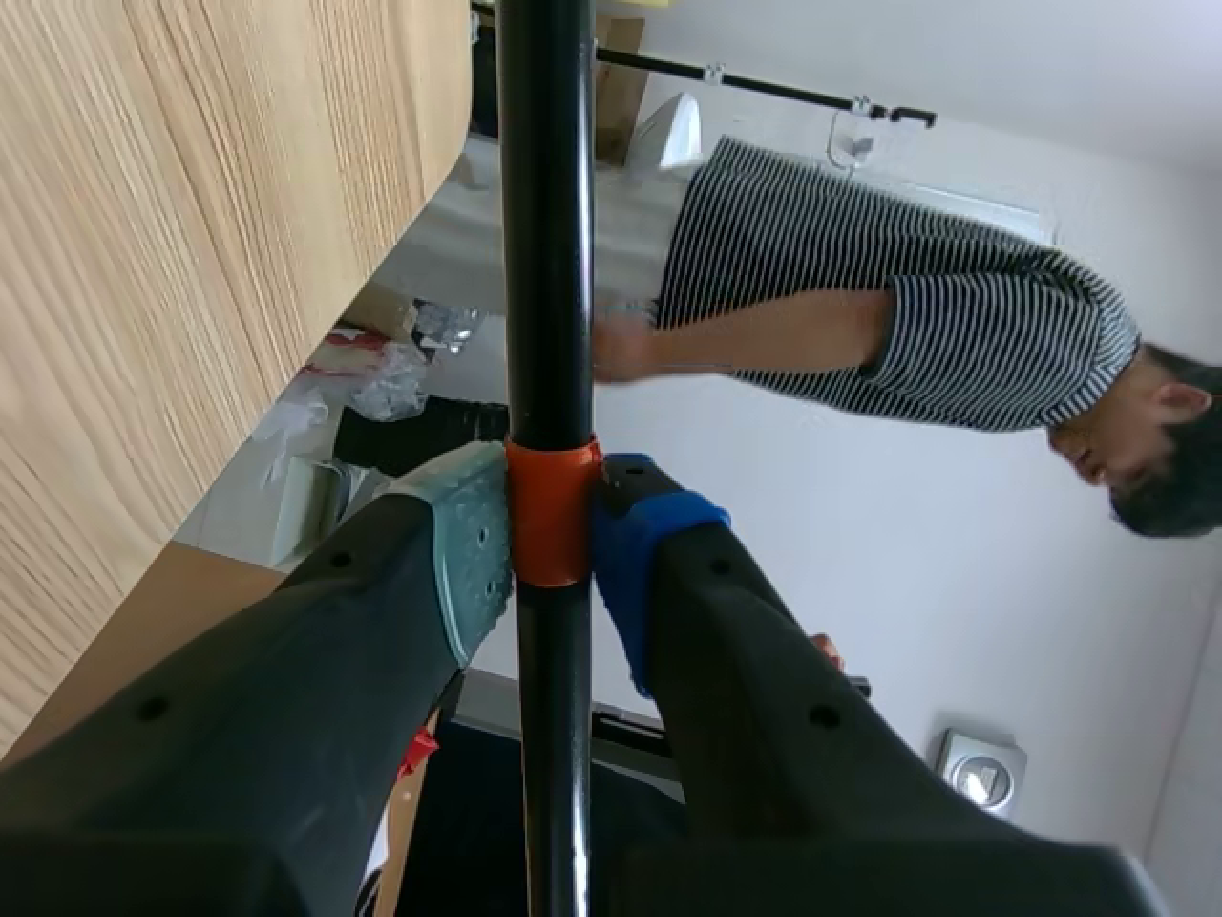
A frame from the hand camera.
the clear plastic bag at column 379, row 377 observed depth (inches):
71
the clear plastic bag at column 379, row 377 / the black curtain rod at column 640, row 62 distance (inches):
36
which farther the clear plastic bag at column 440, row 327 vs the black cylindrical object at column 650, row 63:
clear plastic bag
